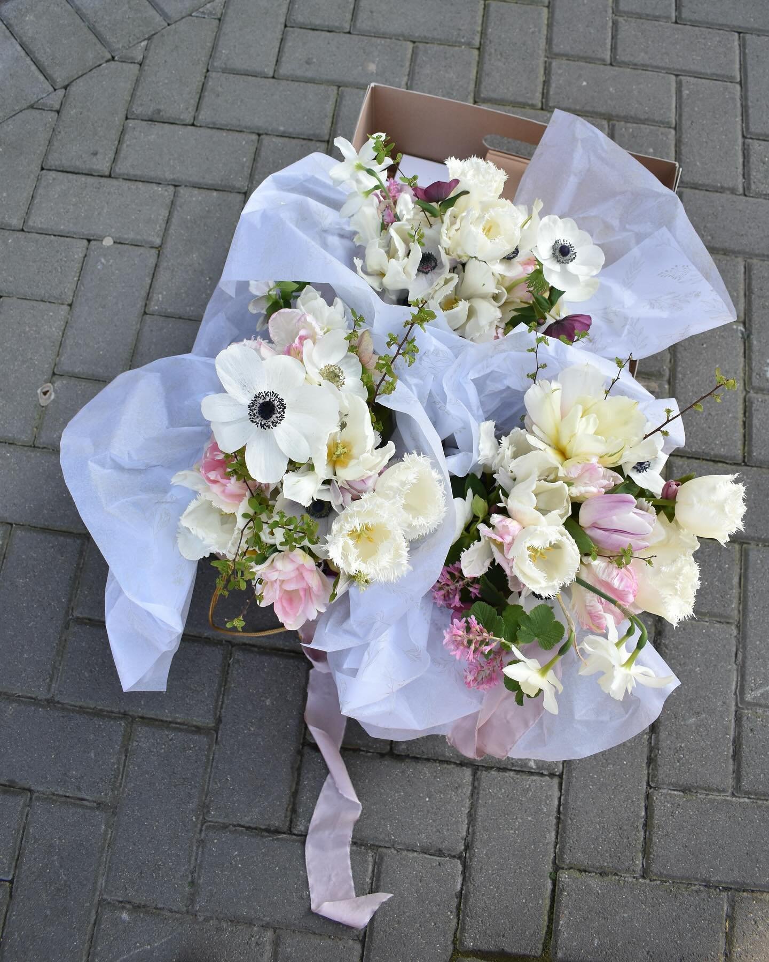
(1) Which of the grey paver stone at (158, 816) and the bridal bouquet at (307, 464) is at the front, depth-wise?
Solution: bridal bouquet
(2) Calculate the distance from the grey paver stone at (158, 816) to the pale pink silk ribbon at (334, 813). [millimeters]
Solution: 211
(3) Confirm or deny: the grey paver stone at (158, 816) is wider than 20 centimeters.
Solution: No
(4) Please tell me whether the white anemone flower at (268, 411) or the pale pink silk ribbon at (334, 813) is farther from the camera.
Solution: pale pink silk ribbon
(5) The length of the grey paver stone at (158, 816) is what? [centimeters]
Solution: 20.9
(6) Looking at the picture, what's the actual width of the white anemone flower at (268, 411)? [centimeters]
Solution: 11.1
